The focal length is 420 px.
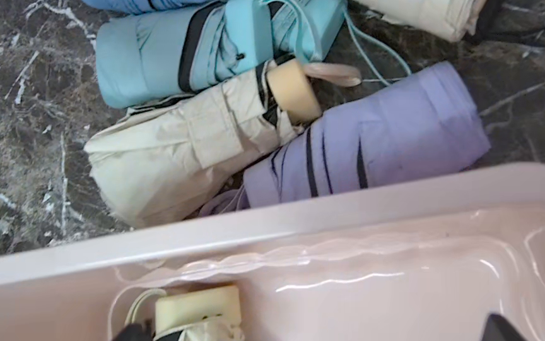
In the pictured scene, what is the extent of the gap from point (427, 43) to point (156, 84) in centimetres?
20.7

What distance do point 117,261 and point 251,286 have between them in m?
0.141

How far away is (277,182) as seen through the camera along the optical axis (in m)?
0.291

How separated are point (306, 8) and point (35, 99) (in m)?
0.294

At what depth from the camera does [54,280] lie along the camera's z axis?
207 millimetres

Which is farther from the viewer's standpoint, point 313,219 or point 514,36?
point 514,36

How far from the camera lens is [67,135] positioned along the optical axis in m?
0.405

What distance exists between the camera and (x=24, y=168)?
1.371 ft

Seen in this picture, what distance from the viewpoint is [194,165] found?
0.960ft

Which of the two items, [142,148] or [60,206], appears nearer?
[142,148]

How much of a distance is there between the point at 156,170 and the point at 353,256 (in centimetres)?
14.2

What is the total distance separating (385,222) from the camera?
0.155m

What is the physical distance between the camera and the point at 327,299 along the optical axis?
0.972 feet

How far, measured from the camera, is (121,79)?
13.68 inches

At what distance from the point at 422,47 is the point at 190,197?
0.196m

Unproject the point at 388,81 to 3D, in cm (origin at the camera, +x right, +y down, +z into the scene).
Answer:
(8.3, -6.0, 29.6)

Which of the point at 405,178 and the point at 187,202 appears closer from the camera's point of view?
the point at 405,178

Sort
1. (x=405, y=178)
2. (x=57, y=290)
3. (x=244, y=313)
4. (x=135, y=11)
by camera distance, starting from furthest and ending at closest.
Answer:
(x=135, y=11)
(x=244, y=313)
(x=405, y=178)
(x=57, y=290)

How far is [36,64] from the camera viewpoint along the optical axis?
43.6 cm

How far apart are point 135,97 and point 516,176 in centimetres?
29.4

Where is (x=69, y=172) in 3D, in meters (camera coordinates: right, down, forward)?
(-0.183, -0.002, 0.397)

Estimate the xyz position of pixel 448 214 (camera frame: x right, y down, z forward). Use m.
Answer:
(0.061, 0.013, 0.146)

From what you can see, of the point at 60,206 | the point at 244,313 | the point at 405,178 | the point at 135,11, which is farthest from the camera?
the point at 60,206
